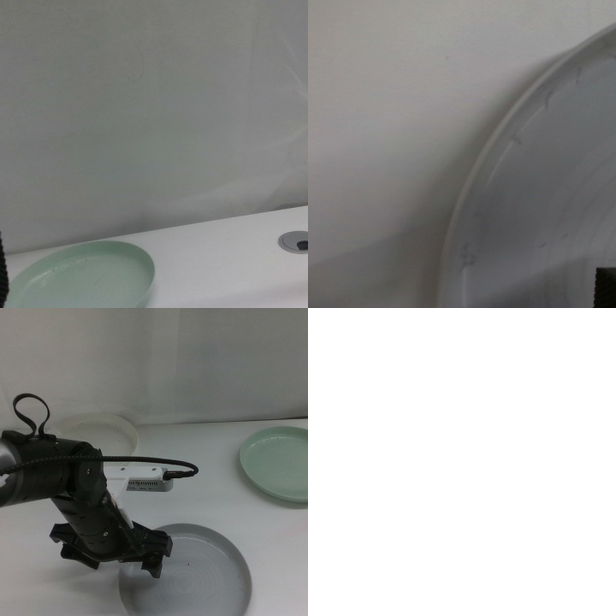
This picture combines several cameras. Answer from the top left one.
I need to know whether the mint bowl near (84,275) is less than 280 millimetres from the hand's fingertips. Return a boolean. False
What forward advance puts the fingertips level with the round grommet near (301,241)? 0.346 metres.
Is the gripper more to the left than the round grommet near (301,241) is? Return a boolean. True
